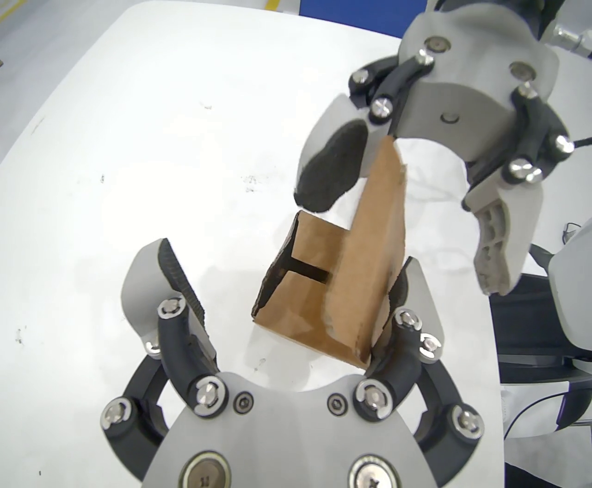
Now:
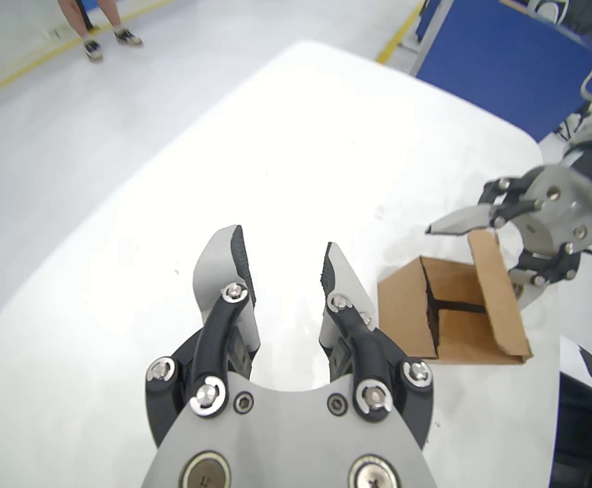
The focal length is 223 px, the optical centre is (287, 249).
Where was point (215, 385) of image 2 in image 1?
on the gripper
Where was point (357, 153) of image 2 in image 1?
[215, 119]
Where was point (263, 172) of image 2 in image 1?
[99, 180]
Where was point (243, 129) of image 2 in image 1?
[68, 132]
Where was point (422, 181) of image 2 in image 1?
[298, 131]
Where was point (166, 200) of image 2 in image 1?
out of view
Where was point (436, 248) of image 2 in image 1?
hidden
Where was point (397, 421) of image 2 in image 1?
on the gripper
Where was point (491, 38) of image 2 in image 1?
out of view
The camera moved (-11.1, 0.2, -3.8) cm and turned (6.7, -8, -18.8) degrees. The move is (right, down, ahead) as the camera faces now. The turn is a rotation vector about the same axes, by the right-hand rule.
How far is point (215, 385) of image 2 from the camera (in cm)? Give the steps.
Same point in image 1: it moves with the camera, so can't triangulate
Estimated depth ≈ 5.9 cm
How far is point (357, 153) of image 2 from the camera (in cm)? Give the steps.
Same point in image 1: (215, 119)
Lens distortion: small
Without the rotation = (215, 119) rotated by (-6.7, 8, 18.8) degrees = (288, 144)
Shift in x = 288 − 357 = -69 px
Pixels from centre = 288 − 287 = 1 px
Depth = (focal length × move right − pixels from centre × move ahead) ÷ shift = (223 × (-11.1) − 1 × (-3.8)) ÷ (-69) = (-2475.3 − (-3.8)) ÷ (-69) = -2471.5 ÷ (-69) = 35.8 cm
